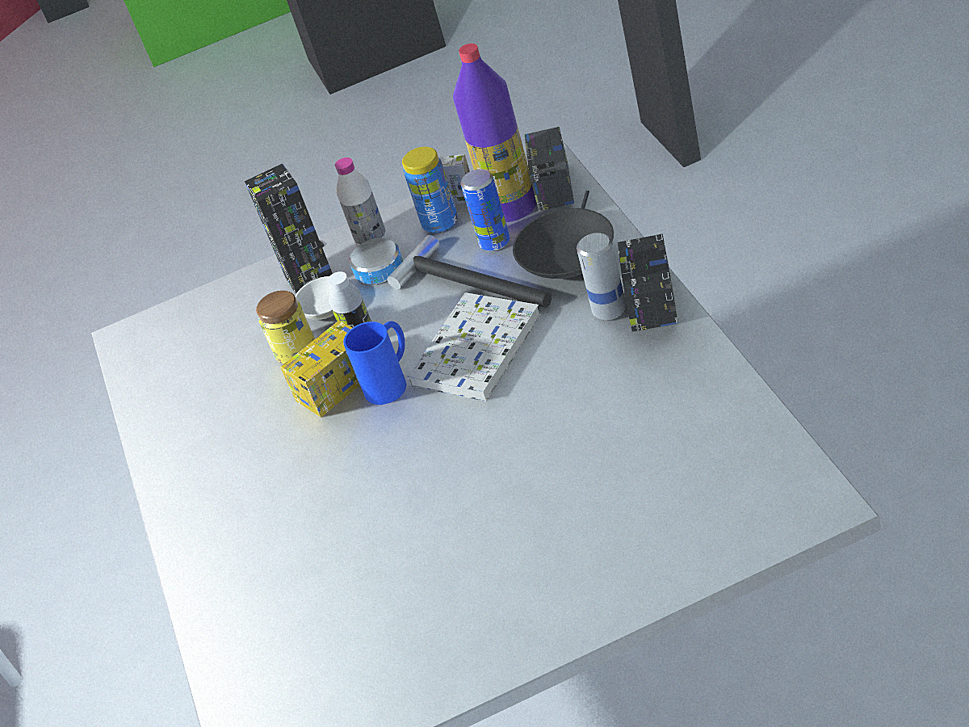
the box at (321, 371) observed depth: 2.16 m
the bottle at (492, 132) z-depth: 2.31 m
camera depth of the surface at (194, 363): 2.36 m
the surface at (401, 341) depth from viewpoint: 2.20 m
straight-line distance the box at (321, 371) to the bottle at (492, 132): 0.48 m
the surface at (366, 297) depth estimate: 2.38 m
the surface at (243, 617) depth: 1.95 m
